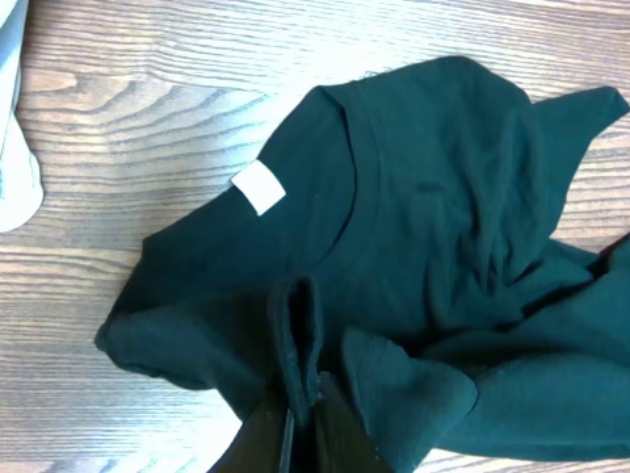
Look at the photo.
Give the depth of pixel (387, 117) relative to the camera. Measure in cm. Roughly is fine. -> Approximately 33 centimetres.
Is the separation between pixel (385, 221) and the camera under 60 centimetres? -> Yes.
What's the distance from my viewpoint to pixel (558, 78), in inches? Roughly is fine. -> Approximately 14 inches.
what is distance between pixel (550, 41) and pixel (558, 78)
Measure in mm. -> Approximately 31 millimetres.
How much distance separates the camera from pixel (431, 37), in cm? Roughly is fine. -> Approximately 34 centimetres.
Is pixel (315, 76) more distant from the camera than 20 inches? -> No.
